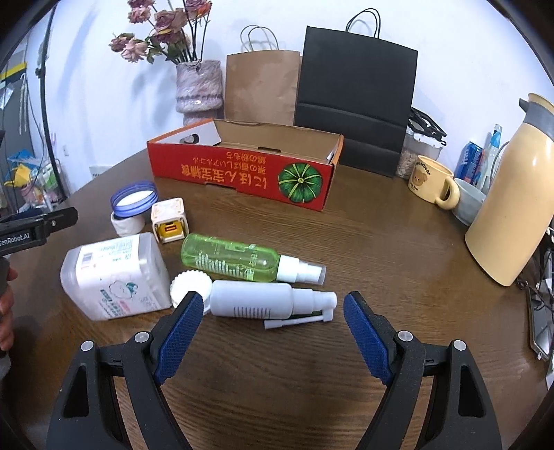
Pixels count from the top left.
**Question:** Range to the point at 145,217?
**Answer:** 241 millimeters.

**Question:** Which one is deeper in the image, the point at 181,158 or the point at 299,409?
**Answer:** The point at 181,158.

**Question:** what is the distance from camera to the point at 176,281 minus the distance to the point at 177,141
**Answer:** -212 millimeters.

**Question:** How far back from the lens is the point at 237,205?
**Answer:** 284 millimeters.

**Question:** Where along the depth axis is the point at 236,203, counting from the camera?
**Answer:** 289 millimeters.

